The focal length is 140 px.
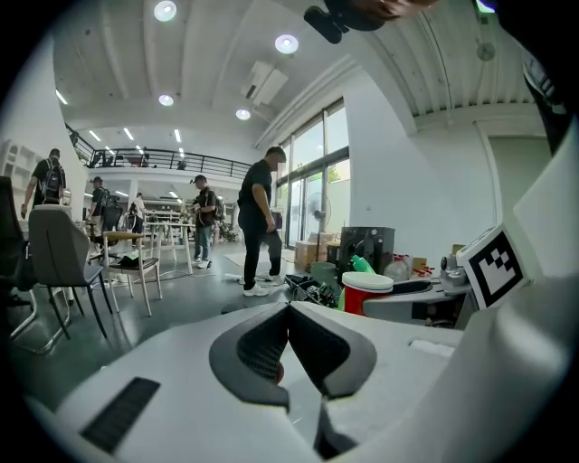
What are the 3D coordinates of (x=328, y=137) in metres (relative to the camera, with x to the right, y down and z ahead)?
(1.056, -2.548, 3.157)

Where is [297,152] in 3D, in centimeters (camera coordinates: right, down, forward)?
(26.6, -276.9, 429.3)

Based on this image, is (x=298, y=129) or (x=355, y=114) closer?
(x=355, y=114)

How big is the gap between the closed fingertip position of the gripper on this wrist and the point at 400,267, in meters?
1.716

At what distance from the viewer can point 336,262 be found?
2368 mm

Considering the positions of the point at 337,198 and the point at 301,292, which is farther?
the point at 337,198

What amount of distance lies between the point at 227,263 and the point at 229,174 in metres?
4.214

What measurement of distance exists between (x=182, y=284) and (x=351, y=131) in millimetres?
3914

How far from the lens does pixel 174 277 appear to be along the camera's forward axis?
1548mm

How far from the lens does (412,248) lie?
63.25 inches

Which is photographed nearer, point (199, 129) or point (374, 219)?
point (374, 219)

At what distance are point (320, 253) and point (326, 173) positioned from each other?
81.69 inches

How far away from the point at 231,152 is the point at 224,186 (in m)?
1.567

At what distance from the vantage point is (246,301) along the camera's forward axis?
1.299 meters

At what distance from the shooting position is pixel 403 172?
1.649 meters

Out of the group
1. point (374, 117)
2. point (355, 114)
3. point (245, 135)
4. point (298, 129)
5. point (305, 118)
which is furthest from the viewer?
point (245, 135)

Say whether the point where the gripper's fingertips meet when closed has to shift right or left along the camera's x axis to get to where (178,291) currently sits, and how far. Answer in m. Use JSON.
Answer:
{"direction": "left", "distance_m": 1.259}

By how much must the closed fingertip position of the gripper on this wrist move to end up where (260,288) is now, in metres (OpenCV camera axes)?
(-0.346, 0.587, 1.385)

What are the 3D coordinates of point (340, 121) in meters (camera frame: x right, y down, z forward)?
(1.307, -2.848, 2.804)

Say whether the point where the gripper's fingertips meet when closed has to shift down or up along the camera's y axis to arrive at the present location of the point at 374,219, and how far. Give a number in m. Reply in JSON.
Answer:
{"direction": "up", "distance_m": 0.282}

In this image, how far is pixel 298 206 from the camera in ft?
14.072

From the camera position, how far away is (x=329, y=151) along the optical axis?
317.0cm

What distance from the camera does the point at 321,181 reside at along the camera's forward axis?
3.412m

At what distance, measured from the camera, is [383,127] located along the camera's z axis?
177.2 cm

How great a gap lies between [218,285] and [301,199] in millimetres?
3324

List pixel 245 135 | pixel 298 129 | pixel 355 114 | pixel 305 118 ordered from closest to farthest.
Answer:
pixel 355 114
pixel 305 118
pixel 298 129
pixel 245 135

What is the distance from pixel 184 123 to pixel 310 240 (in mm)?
6527
